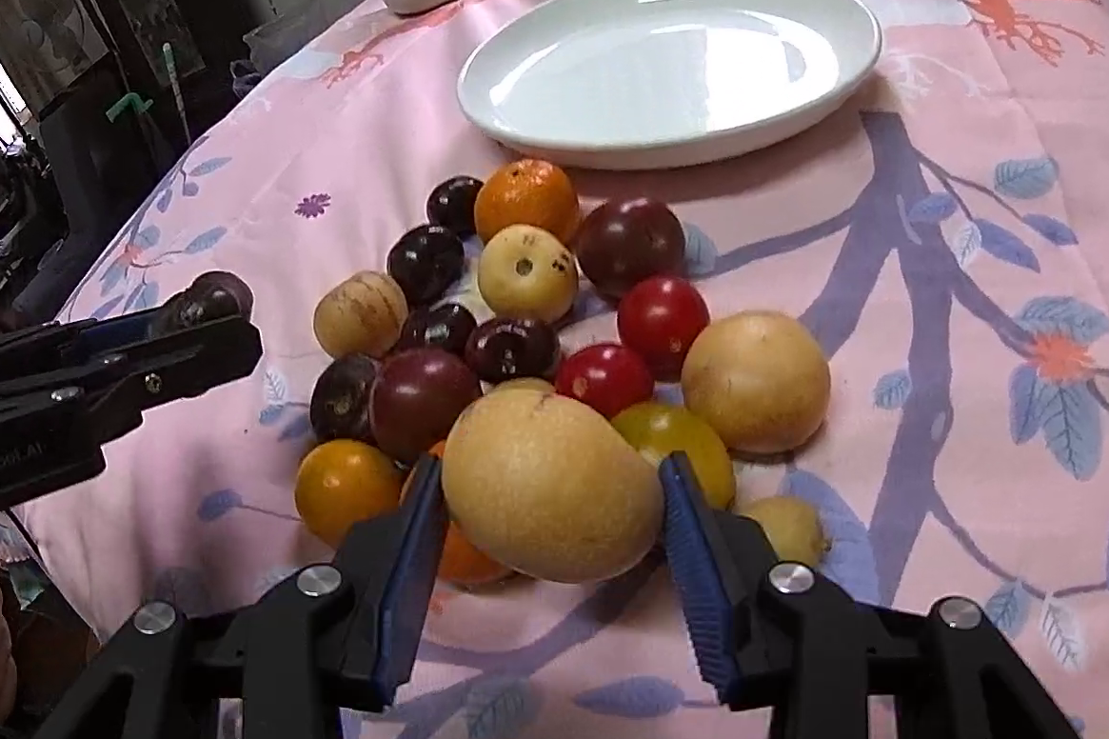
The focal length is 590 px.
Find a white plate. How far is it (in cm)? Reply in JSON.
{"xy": [673, 65], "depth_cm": 33.9}
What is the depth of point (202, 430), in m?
0.25
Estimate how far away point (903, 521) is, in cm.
14.1
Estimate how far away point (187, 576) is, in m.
0.18
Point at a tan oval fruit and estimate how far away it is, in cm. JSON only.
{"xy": [546, 490], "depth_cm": 10.1}
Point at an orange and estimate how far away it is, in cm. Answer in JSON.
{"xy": [530, 189], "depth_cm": 24.2}
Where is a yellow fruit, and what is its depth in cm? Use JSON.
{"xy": [795, 529], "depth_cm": 13.4}
